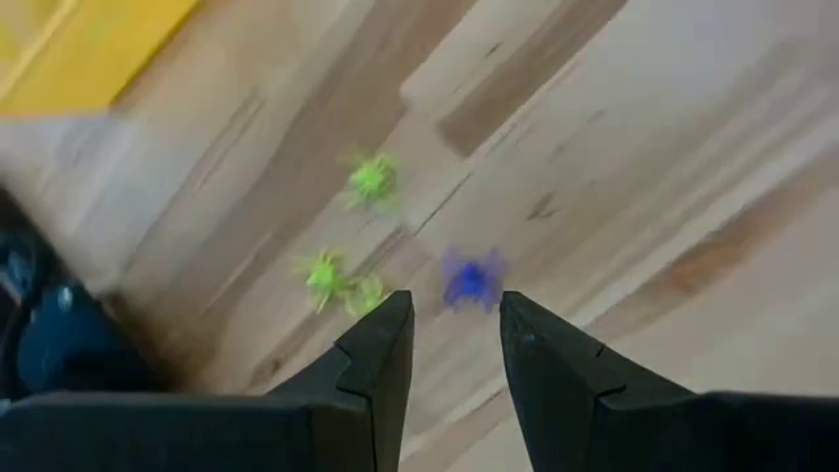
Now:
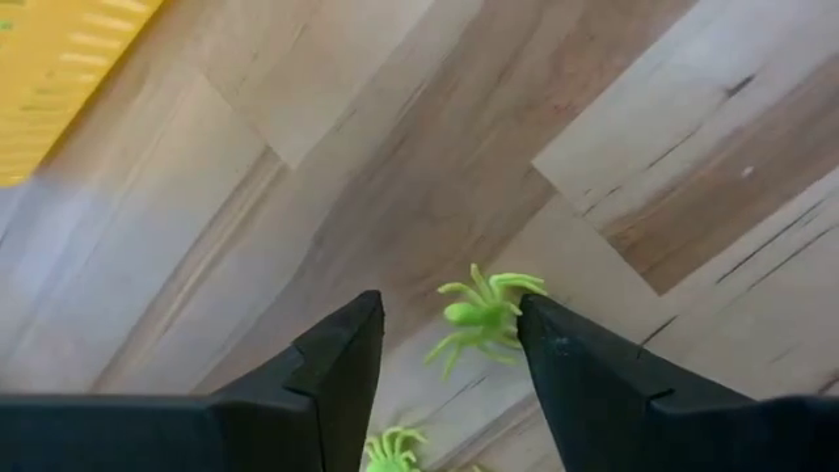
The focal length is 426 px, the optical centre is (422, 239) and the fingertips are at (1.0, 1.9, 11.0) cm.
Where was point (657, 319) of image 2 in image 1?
[460, 176]
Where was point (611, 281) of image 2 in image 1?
[438, 156]
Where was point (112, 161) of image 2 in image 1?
[158, 100]
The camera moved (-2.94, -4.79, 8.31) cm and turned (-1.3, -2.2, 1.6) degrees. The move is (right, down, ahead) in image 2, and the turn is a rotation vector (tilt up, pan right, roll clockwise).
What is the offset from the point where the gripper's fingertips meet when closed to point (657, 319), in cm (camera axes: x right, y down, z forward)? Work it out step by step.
Same point in image 1: (460, 176)
Lens distortion: small
Without the rotation = (460, 176) rotated by (1.3, 2.2, -1.6) degrees = (475, 165)
Disparity in x = 475 - 657 = -182 px
Pixels from centre = 475 - 422 = 53 px
Depth = (focal length · move right - pixels from centre · move ahead) / disparity = (426 · (-2.94) - 53 · 8.31) / (-182) = (-1252.44 - 440.43) / (-182) = -1692.87 / (-182) = 9.3 cm
Right of the camera = (x - centre x) · depth / focal length = (657 - 422) · 9.3 / 426 = 5.1 cm
Down from the camera = (y - centre y) · depth / focal length = (319 - 239) · 9.3 / 426 = 1.7 cm
Offset = (right, down, depth) - fingertips = (5.1, 1.7, 9.3) - (1.0, 1.9, 11.0) = (4.1, -0.2, -1.7) cm
Would closing now pinch that exact spot? maybe
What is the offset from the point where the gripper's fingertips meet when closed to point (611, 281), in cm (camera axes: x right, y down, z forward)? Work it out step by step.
Same point in image 1: (438, 156)
Lens distortion: small
Without the rotation = (438, 156) rotated by (1.3, 2.2, -1.6) degrees = (452, 145)
Disparity in x = 452 - 611 = -159 px
Pixels from centre = 452 - 422 = 30 px
Depth = (focal length · move right - pixels from centre · move ahead) / disparity = (426 · (-2.94) - 30 · 8.31) / (-159) = (-1252.44 - 249.3) / (-159) = -1501.74 / (-159) = 9.4 cm
Right of the camera = (x - centre x) · depth / focal length = (611 - 422) · 9.4 / 426 = 4.2 cm
Down from the camera = (y - centre y) · depth / focal length = (281 - 239) · 9.4 / 426 = 0.9 cm
Offset = (right, down, depth) - fingertips = (4.2, 0.9, 9.4) - (1.0, 1.9, 11.0) = (3.2, -1.0, -1.6) cm
Would closing now pinch that exact spot? maybe
